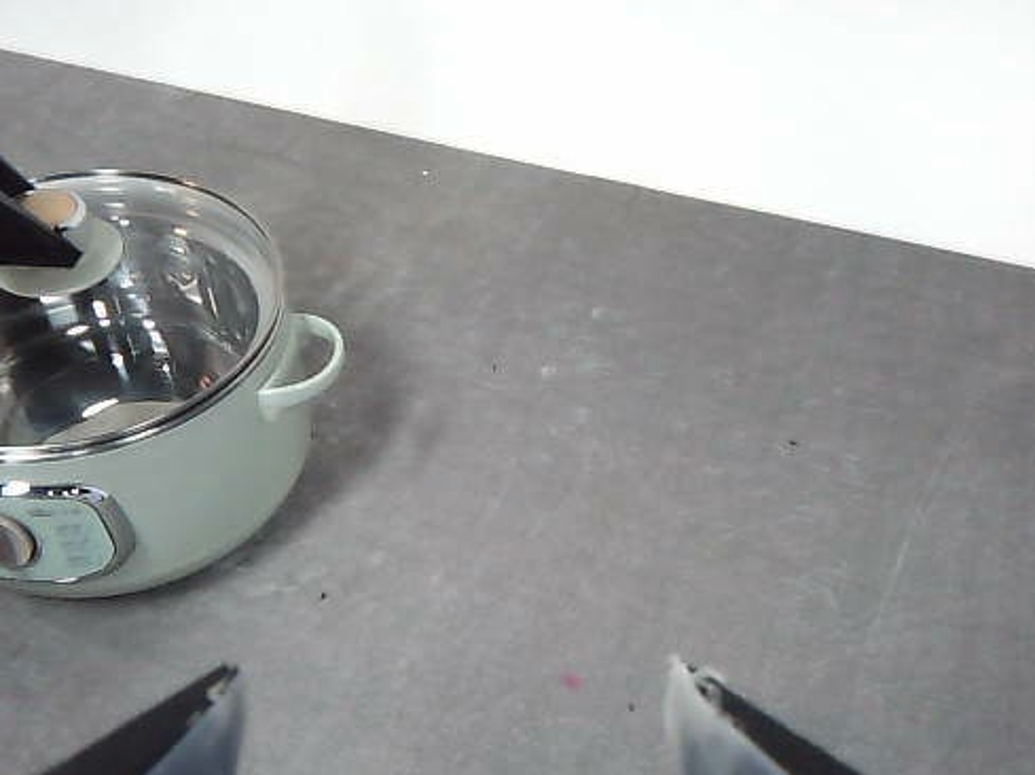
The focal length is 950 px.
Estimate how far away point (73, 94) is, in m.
0.938
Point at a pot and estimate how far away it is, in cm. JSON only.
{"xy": [157, 460], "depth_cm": 48.3}
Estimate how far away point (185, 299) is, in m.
0.599
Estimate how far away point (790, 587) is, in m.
0.585
